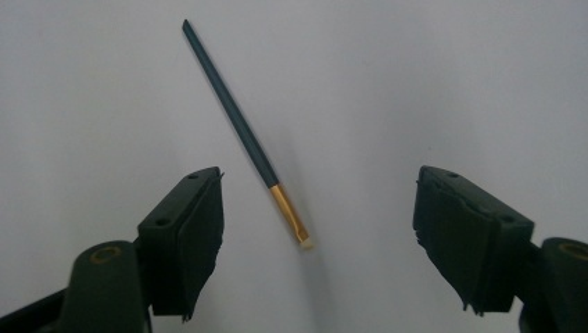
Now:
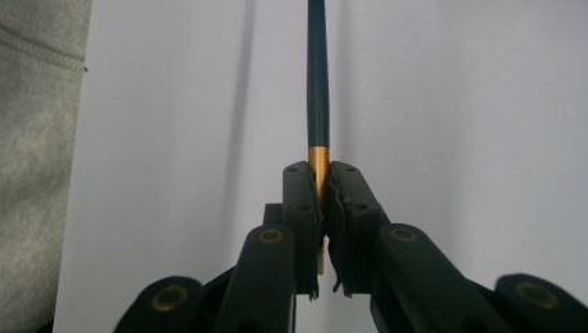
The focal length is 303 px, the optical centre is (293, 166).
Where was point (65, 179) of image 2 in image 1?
out of view
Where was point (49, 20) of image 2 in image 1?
out of view
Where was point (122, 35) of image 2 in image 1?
out of view
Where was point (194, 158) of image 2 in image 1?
out of view
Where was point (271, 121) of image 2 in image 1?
out of view
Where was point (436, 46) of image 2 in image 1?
out of view
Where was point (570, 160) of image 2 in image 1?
out of view
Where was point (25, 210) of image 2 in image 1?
out of view
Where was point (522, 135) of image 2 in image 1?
out of view
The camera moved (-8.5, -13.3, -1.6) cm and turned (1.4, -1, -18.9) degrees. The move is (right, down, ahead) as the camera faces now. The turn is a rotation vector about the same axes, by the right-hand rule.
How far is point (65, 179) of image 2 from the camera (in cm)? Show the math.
Same point in image 1: out of view, so can't triangulate
Depth ≈ 21.6 cm
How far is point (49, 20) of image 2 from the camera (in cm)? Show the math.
Same point in image 1: out of view, so can't triangulate
Depth ≈ 20.2 cm
